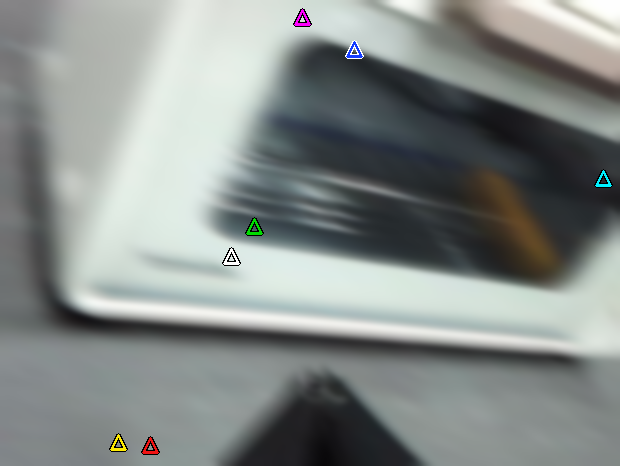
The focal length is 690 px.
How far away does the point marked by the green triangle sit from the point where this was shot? 0.279 m.
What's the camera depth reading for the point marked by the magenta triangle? 0.229 m.
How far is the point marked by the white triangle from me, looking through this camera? 0.285 m.
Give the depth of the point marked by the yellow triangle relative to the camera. 0.259 m.
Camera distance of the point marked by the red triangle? 0.264 m.
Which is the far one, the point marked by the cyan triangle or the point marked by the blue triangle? The point marked by the cyan triangle.
